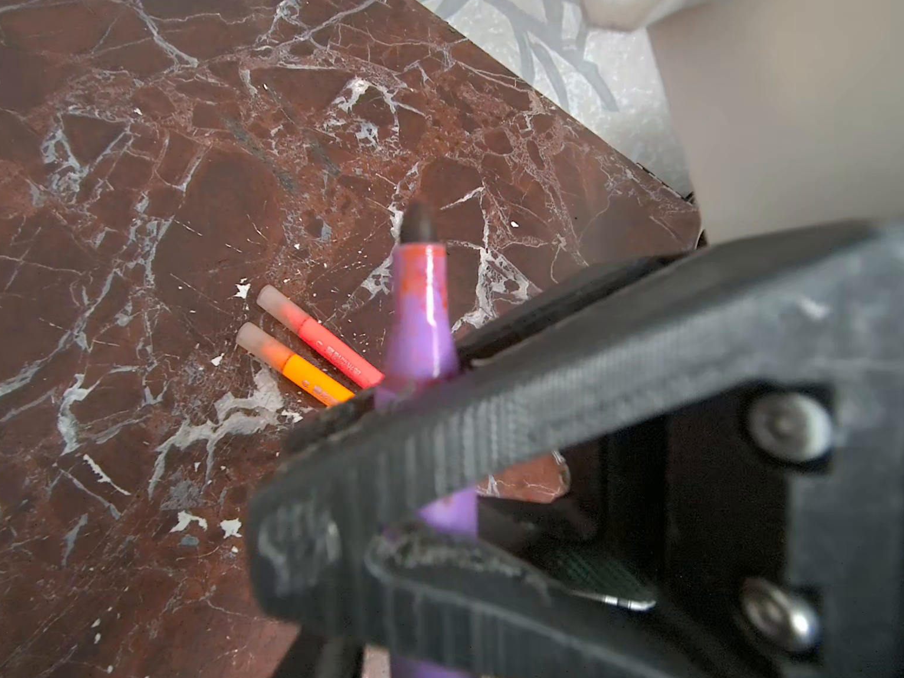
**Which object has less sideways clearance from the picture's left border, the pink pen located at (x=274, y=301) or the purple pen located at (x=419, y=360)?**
the pink pen

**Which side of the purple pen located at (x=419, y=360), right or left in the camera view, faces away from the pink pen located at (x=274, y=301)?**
right

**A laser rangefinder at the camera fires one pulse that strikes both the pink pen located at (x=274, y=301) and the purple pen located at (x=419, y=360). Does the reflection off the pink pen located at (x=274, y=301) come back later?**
yes

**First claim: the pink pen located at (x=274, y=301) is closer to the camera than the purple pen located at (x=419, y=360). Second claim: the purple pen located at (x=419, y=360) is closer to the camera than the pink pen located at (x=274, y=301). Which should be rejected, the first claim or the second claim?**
the first claim

